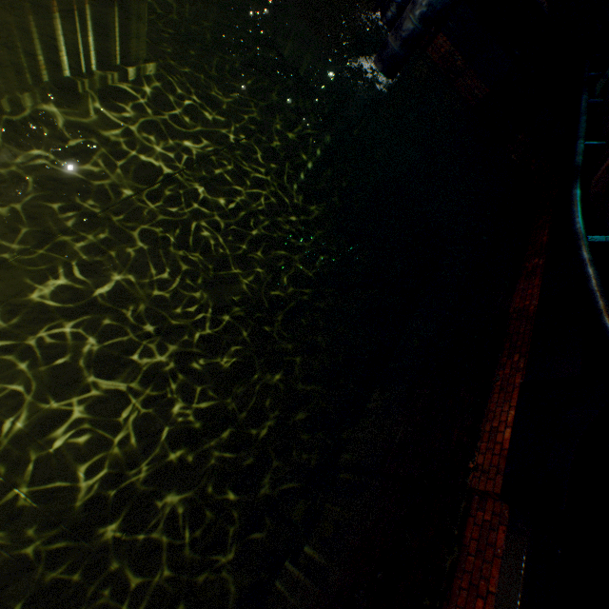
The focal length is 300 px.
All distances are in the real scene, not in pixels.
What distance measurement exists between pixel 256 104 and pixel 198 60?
6.91ft

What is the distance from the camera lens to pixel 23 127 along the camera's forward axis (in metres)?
6.07

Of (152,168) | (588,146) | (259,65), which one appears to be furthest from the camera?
(259,65)

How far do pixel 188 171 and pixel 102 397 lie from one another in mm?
5909

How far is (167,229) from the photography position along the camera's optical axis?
24.3 ft

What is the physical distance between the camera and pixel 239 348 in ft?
24.0

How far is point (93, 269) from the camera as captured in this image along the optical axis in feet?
21.2

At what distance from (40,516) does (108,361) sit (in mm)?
2568

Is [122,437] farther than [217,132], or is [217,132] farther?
[217,132]

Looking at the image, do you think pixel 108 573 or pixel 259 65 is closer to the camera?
pixel 108 573

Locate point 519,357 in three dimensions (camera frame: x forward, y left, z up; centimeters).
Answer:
(486, -342, -84)

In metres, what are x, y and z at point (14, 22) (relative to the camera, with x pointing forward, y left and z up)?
(5.16, 4.91, 4.78)

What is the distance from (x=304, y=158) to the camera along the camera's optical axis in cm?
1036

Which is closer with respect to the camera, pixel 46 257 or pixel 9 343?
pixel 9 343

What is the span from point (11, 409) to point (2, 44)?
20.6 ft

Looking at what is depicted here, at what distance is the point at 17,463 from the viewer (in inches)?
193

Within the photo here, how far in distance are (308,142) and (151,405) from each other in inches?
370

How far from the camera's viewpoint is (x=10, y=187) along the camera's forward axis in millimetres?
5898

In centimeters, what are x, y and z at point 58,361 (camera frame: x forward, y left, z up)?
(572, 462, -106)

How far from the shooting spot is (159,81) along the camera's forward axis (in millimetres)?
7949

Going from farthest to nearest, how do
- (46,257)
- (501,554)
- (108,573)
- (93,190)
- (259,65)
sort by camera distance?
(259,65), (93,190), (46,257), (108,573), (501,554)

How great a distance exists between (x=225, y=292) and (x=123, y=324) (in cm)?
228

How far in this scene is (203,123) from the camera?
873 cm
